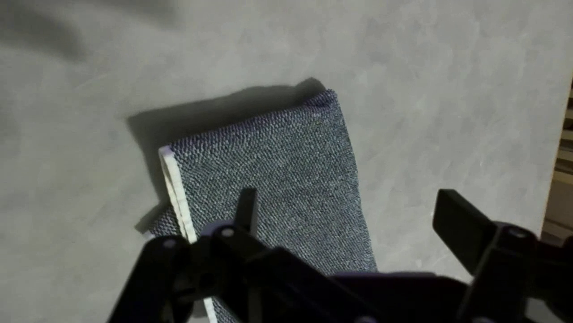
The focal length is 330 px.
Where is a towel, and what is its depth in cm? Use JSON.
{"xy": [277, 166], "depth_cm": 32.2}
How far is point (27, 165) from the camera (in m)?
0.254
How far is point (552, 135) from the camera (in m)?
0.631
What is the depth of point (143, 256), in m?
0.101
